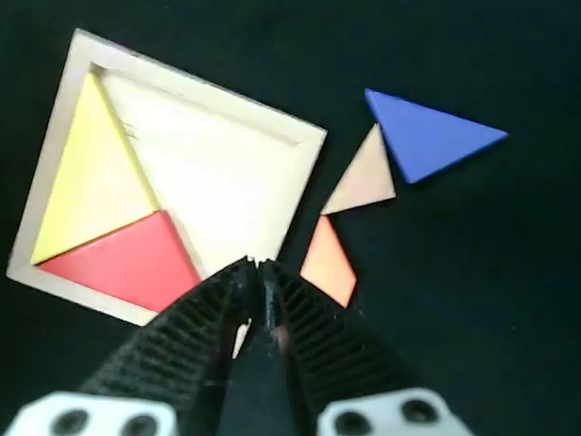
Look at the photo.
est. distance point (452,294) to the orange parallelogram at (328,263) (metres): 0.065
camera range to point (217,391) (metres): 0.098
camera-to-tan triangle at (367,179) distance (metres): 0.200
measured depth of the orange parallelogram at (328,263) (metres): 0.209
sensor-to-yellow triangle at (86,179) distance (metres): 0.201
